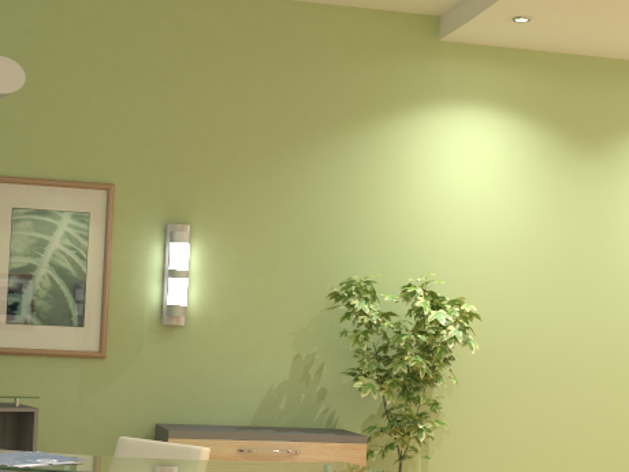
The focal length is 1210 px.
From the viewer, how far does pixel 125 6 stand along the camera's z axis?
6987 millimetres

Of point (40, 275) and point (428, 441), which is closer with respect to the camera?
point (40, 275)

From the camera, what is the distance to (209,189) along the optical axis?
7054 millimetres

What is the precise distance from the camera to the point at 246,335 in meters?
7.06

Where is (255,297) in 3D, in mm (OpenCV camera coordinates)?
(-350, 361, 7087)

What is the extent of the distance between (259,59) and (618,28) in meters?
2.07

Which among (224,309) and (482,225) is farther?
(482,225)

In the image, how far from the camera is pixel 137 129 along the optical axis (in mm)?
6958

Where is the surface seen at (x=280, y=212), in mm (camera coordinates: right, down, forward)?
(-200, -136, 7168)

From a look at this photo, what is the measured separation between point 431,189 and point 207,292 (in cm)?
152

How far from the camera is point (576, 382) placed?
25.0 ft

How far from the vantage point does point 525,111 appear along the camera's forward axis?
7.65 meters

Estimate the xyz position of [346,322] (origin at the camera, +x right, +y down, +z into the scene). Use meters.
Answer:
(0.19, 0.51, 7.24)

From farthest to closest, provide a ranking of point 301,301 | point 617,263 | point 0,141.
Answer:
point 617,263, point 301,301, point 0,141

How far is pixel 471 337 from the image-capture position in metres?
6.90

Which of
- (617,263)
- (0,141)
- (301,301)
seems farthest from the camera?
(617,263)

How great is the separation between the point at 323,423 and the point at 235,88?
204cm

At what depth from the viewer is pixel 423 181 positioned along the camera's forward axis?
7.43 m

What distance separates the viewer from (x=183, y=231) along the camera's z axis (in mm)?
6851

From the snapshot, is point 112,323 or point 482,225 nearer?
point 112,323

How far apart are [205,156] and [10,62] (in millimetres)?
3165

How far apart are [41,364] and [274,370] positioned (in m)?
1.35

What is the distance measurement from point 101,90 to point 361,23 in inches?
64.3
